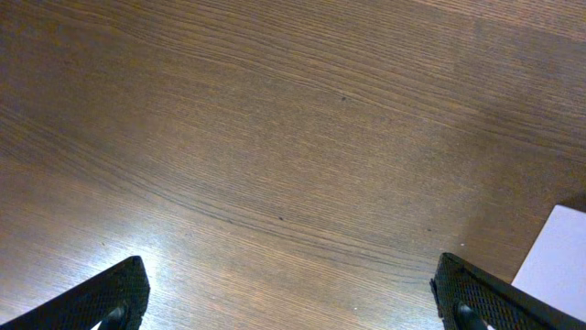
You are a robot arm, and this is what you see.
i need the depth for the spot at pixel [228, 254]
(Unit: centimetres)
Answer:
33.5 cm
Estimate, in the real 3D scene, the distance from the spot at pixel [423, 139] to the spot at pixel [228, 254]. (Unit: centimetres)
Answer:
24.2 cm
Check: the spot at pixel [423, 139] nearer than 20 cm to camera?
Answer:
No
